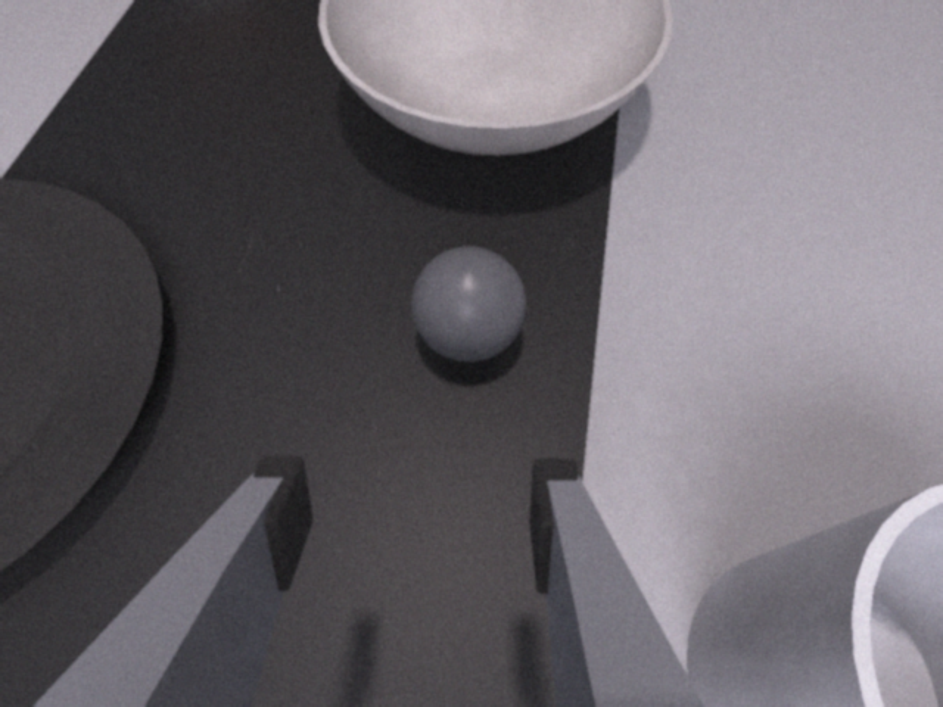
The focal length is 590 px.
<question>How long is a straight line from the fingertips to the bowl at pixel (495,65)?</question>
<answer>272 mm</answer>
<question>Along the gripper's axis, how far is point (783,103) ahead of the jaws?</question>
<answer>248 mm</answer>
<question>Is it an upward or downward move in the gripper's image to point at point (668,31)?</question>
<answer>up</answer>
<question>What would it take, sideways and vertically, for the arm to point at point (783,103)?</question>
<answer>right by 167 mm, then up by 44 mm</answer>
